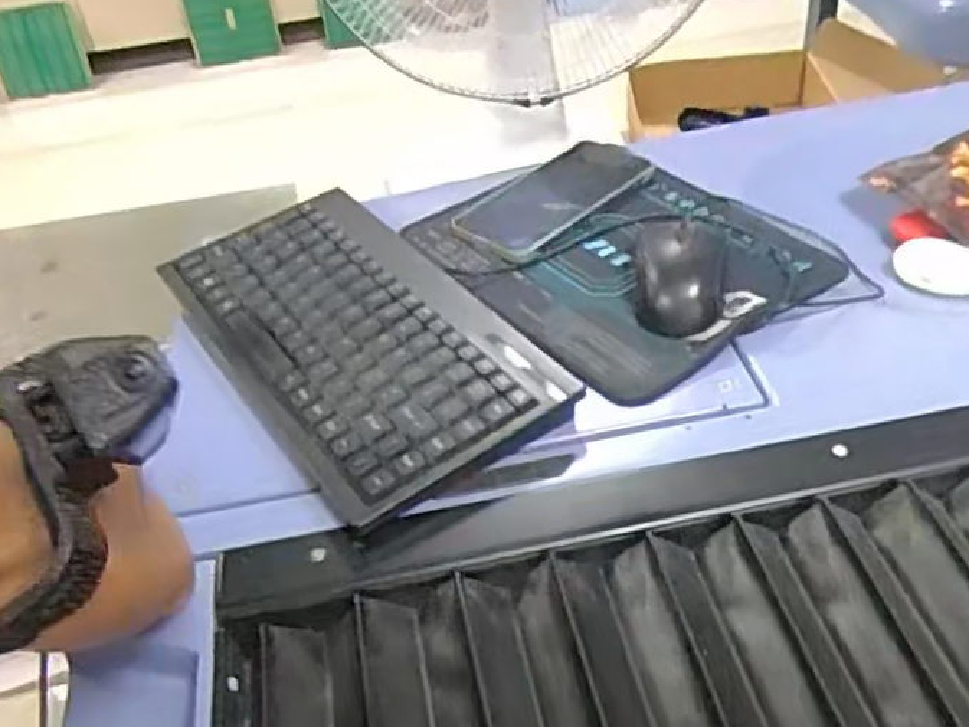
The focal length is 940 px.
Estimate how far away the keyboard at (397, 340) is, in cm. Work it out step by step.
Edge pixels: (273, 213), (476, 470)
True size: about 20.5 cm
Size in pixels = sqrt((476 - 273)^2 + (470 - 213)^2) = 328 px
Distance = focal length * true size / size in pixels = 940 * 20.5 / 328 = 58.8 cm
